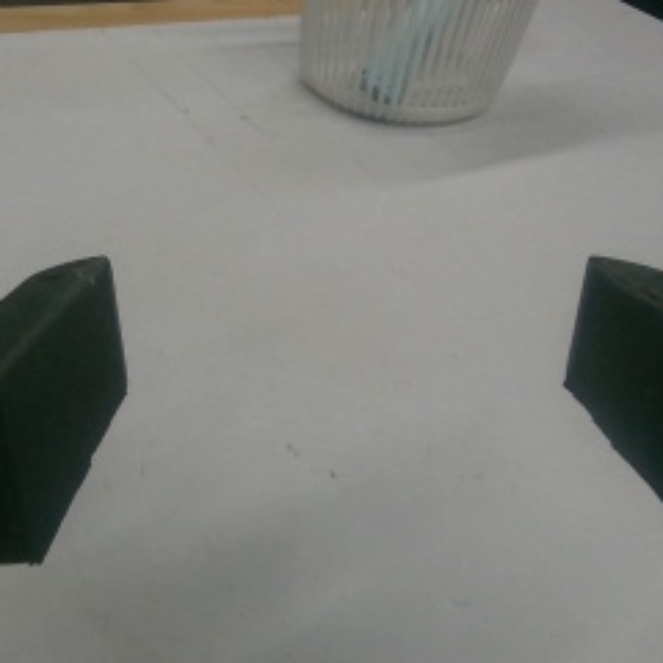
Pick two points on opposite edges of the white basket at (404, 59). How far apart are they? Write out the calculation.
True span ≈ 11.8 cm
Opposite edges: (302, 62), (509, 62)
Span in the image = 509 - 302 = 207 px
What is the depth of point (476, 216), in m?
0.286
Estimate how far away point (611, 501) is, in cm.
18.2
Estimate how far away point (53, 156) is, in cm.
26.6
